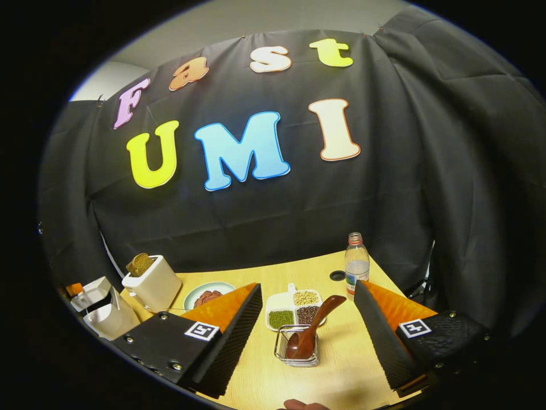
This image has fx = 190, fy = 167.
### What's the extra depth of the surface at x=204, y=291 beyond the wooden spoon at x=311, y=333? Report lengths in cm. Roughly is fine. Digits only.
31

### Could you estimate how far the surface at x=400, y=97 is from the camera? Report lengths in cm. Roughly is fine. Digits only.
53

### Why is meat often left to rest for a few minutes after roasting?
Resting helps the meat keep its juices when it is cut.

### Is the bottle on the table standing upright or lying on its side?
Standing upright

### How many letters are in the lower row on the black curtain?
Three

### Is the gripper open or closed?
Open

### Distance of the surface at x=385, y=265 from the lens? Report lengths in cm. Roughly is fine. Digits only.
65

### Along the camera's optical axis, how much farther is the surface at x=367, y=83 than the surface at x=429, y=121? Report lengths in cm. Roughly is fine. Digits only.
13

